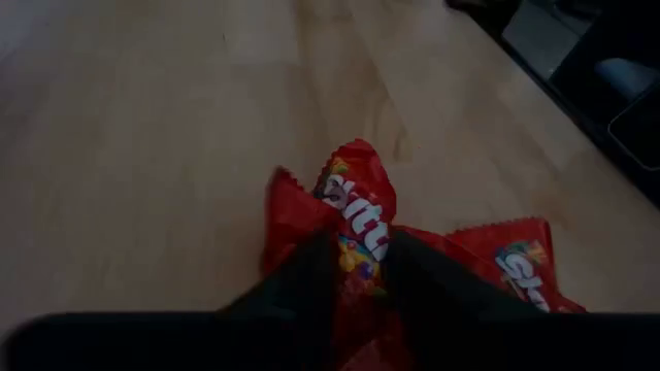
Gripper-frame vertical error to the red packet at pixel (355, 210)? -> up: 13 millimeters
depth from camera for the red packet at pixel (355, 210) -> 105 millimeters
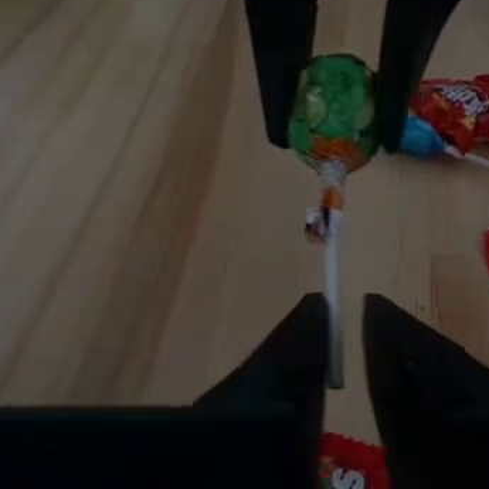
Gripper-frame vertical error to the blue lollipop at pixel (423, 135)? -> up: 23 millimeters
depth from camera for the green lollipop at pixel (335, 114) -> 115 millimeters
